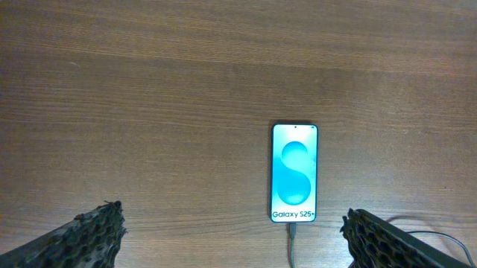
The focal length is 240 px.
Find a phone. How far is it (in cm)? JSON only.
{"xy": [294, 193], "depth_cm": 38.8}
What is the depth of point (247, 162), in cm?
39.0
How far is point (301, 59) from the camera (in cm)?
40.1
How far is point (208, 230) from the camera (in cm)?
38.2
